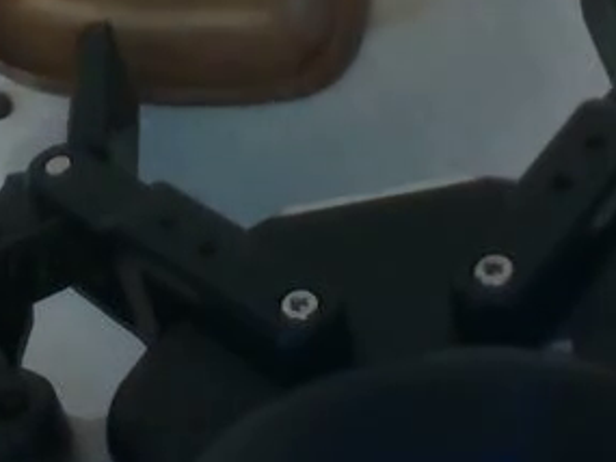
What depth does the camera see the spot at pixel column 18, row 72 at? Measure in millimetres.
295 millimetres.
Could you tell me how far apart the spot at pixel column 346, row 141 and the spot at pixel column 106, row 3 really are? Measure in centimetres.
7.0 centimetres.
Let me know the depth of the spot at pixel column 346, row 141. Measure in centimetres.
32.6 centimetres.
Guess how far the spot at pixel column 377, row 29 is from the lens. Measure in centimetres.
30.7 centimetres.
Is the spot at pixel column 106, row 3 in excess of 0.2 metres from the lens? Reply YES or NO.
YES.
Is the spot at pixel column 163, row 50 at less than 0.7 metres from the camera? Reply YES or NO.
YES.
